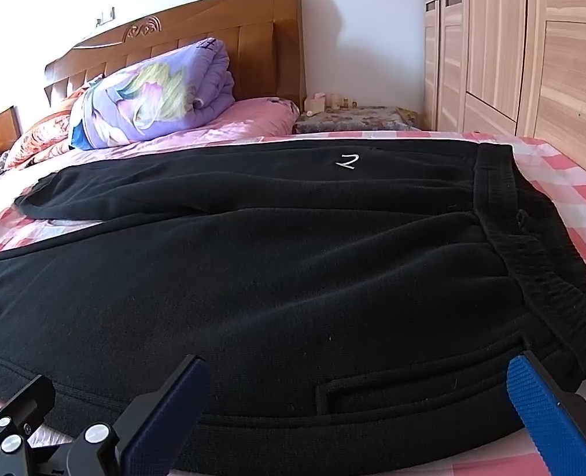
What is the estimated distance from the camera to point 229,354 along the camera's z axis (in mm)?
210

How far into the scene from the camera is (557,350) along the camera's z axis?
0.514 ft

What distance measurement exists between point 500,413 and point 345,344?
0.308 ft

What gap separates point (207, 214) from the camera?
0.37 m

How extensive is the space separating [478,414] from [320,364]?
90 millimetres

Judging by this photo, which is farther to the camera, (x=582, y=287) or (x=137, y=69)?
(x=137, y=69)

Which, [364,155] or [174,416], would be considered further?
[364,155]

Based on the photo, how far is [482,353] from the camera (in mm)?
171

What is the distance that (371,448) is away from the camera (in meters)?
0.15

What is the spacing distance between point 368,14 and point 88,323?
1765 mm

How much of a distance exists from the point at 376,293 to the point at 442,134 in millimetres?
442

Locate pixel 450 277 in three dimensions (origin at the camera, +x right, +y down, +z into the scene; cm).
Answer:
(10.1, 2.5, 21.3)

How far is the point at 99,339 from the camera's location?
0.793 feet

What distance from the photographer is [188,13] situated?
1.54 m

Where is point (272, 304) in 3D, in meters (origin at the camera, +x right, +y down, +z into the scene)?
(-0.015, 0.045, 0.245)

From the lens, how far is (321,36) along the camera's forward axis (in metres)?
1.59

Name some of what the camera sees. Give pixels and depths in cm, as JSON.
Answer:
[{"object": "pocket", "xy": [416, 387], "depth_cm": 16.7}]

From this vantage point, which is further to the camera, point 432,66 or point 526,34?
point 432,66
